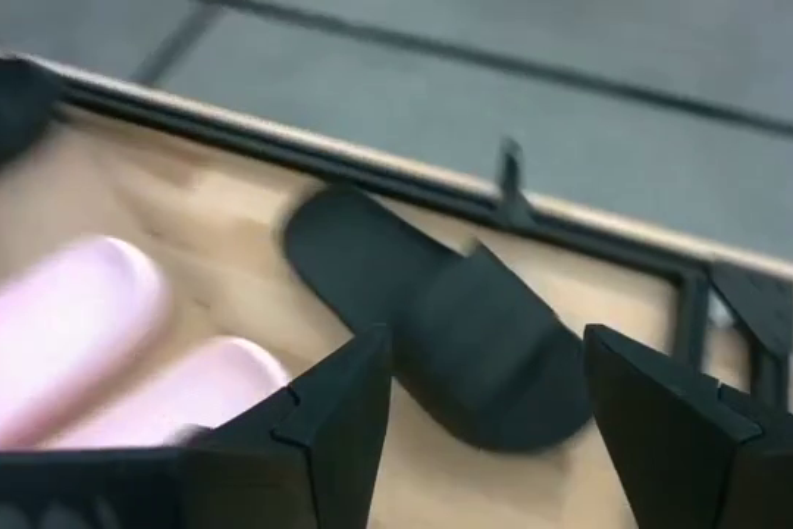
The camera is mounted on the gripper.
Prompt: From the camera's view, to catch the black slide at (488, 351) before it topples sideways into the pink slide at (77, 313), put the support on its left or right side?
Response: left

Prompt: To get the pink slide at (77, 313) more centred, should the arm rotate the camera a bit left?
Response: yes

